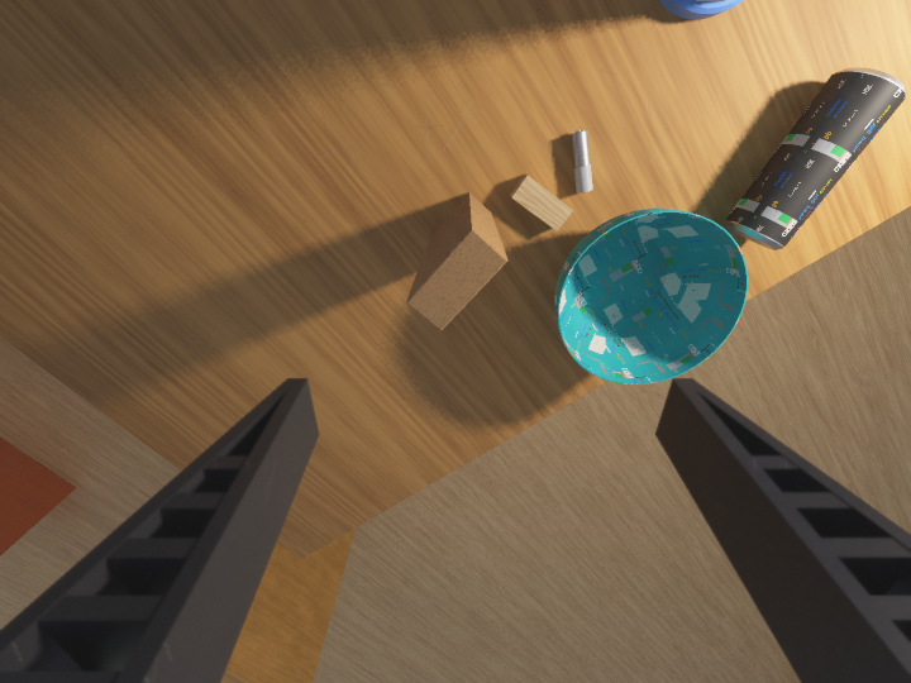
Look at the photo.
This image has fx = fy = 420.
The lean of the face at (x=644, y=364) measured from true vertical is 12 deg.
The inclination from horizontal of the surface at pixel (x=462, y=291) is 0 deg.
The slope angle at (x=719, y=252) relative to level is 77 deg.
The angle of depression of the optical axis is 64 deg.
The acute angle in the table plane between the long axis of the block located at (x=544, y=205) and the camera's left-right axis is 34 deg.
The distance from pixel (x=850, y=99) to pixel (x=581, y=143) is 19.6 centimetres.
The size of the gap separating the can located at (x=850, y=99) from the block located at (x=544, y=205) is 13.9 centimetres.
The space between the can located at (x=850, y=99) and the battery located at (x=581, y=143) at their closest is 12.5 centimetres.
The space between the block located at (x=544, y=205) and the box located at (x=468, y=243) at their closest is 2.3 centimetres.
